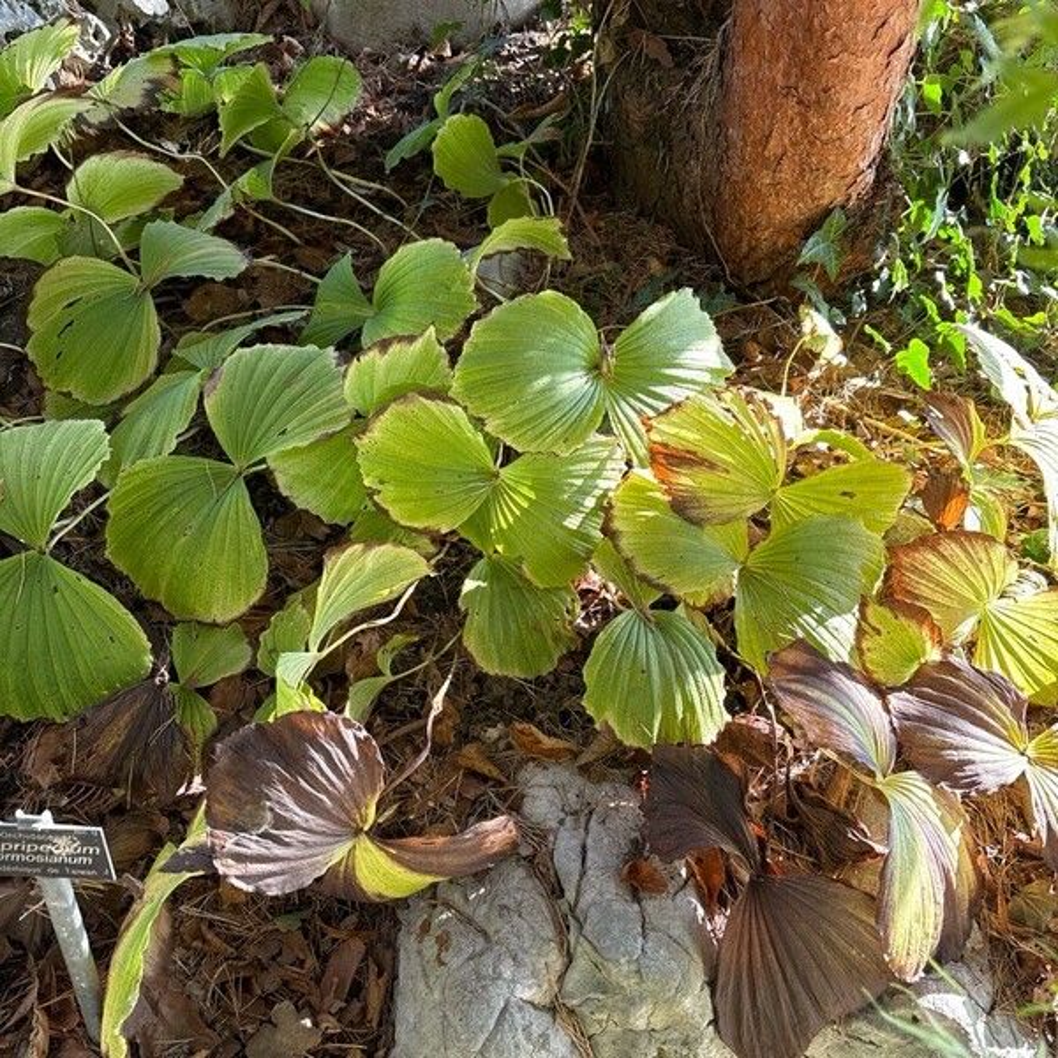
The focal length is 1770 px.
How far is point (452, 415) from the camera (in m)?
1.305
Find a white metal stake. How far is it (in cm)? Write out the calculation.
Location: (69, 933)
Endpoints: (34, 815), (97, 1041)
Span in pixels = sqrt((97 - 34)**2 + (1041 - 815)**2) = 235 px
Actual span ~ 15.6 cm
Distance from the camera = focal length * actual span / span in pixels = 1770 * 15.6 / 235 = 117.5 cm
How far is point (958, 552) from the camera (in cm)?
129.7
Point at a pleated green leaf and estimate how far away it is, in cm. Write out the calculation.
Location: (187, 536)
Endpoints: (133, 466), (245, 609)
Span in pixels = sqrt((245 - 133)**2 + (609 - 466)**2) = 182 px
Actual span ~ 13.9 cm
Distance from the camera = focal length * actual span / span in pixels = 1770 * 13.9 / 182 = 135.2 cm
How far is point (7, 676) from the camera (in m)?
1.308
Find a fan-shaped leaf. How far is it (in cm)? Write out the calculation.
Location: (916, 871)
Endpoints: (910, 979), (917, 773)
Span in pixels = sqrt((917 - 910)**2 + (979 - 773)**2) = 206 px
Actual span ~ 13.6 cm
Distance from the camera = focal length * actual span / span in pixels = 1770 * 13.6 / 206 = 116.9 cm
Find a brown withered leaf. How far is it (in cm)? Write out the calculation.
Location: (290, 799)
Endpoints: (221, 873), (358, 725)
Span in pixels = sqrt((358 - 221)**2 + (873 - 725)**2) = 202 px
Actual span ~ 13.0 cm
Distance from the camera = focal length * actual span / span in pixels = 1770 * 13.0 / 202 = 113.9 cm
